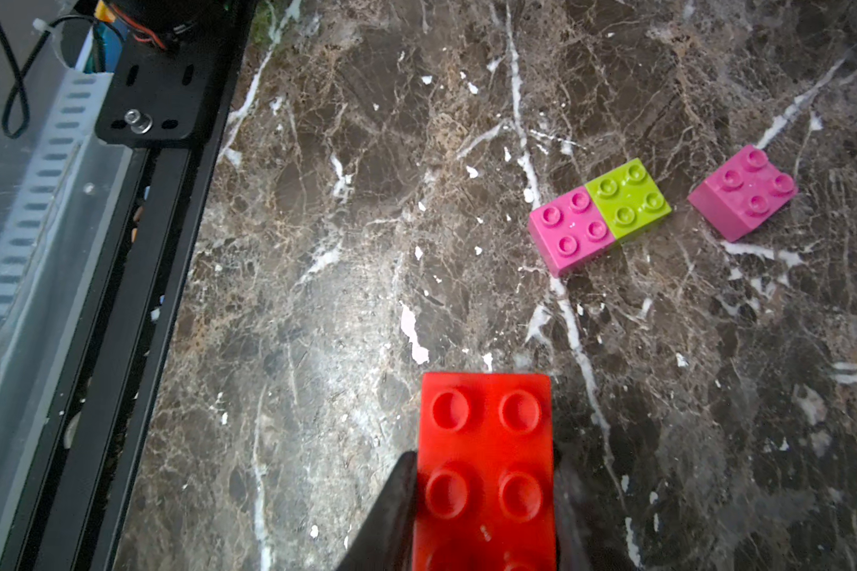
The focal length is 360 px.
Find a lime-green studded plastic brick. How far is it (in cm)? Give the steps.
Pixel: (628, 198)
Edges: (613, 170), (644, 226)
Size in pixels = √((644 - 613)² + (226 - 170)²) = 64 px
Physical size ≈ 3.1 cm
Distance = focal length × physical size / size in pixels = 360 × 3.1 / 64 = 17.4 cm
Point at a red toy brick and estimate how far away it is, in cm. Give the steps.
Pixel: (483, 519)
Edges: (418, 471), (552, 471)
Size in pixels = 552 - 418 = 134 px
Physical size ≈ 3.0 cm
Distance = focal length × physical size / size in pixels = 360 × 3.0 / 134 = 8.1 cm
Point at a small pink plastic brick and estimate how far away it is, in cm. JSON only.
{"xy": [745, 192], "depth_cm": 17.5}
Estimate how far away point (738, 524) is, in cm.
15.8
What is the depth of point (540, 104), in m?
0.218
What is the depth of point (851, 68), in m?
0.208
